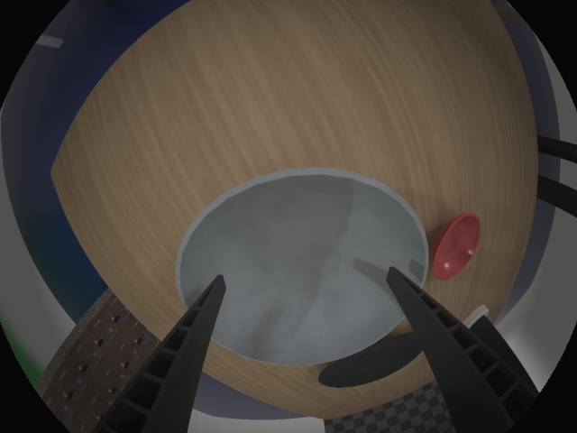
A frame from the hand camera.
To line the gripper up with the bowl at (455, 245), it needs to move 18.0 centimeters to the right.
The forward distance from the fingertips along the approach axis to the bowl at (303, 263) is 5.3 centimeters.
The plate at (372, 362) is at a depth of 23.8 centimeters.
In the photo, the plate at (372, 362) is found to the right of the gripper.
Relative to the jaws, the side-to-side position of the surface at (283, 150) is 1.4 centimeters to the left.
